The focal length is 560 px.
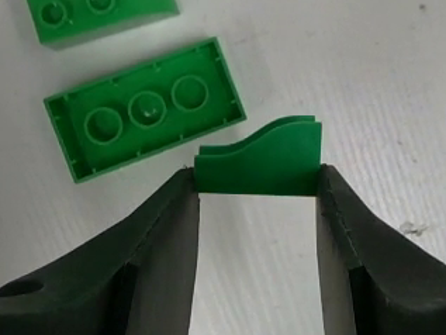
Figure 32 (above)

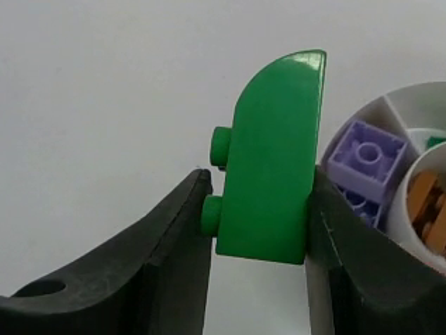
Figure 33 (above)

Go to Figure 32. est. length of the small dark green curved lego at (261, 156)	30 millimeters
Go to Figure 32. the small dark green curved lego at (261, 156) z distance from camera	136 millimeters
